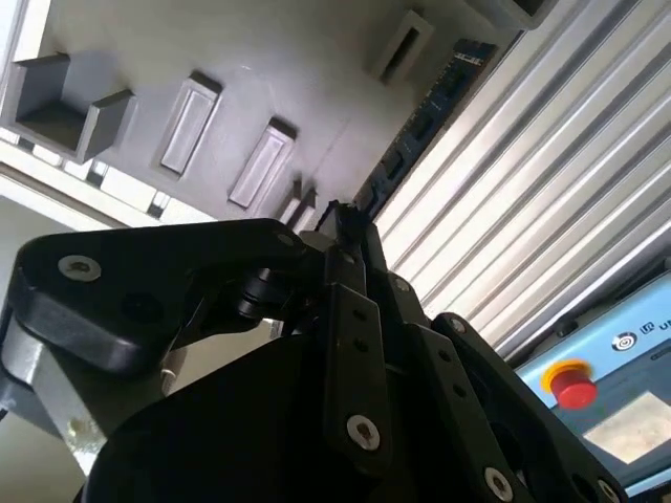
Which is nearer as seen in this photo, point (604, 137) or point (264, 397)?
point (264, 397)

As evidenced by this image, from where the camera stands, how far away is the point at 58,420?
6.5 cm

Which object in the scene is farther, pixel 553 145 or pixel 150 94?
pixel 553 145

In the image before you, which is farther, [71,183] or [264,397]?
[71,183]

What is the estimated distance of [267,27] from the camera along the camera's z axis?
0.690ft

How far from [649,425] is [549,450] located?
0.375 metres

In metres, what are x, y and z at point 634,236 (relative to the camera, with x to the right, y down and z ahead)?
(0.214, -0.010, 0.292)

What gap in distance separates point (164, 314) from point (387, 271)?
0.074 m

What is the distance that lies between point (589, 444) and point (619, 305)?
6.12 inches

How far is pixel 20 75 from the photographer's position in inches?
7.27

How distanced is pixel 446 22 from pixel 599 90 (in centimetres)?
10.4

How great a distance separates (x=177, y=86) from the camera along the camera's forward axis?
0.222m

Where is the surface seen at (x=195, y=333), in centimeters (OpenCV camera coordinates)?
(-3.0, 1.8, 9.1)

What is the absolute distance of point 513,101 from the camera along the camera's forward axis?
24.1 centimetres

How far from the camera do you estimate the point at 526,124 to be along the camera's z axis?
0.816 ft

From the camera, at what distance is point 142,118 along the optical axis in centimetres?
22.9

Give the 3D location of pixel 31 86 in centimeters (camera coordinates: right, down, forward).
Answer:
(-14.3, -7.8, 19.4)

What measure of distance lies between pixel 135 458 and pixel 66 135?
209 mm

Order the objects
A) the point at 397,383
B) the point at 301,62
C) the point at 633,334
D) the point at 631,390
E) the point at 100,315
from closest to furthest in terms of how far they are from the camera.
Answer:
the point at 100,315 → the point at 397,383 → the point at 301,62 → the point at 633,334 → the point at 631,390

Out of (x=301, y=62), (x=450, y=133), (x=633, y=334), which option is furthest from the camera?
(x=633, y=334)

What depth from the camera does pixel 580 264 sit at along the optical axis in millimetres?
302

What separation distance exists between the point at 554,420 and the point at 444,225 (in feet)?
0.662

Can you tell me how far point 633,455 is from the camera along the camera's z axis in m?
0.376
